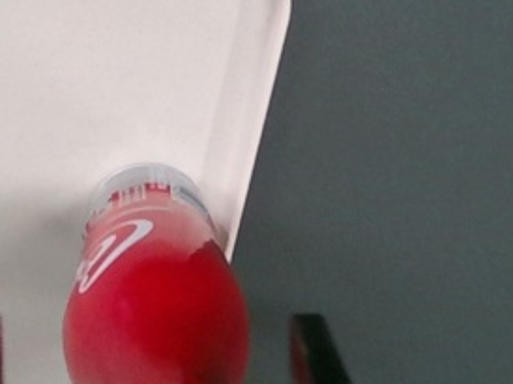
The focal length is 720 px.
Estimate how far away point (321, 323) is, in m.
0.138
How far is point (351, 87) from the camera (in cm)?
30.1
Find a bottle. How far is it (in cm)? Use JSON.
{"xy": [158, 311], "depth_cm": 16.9}
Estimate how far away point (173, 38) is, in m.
0.290
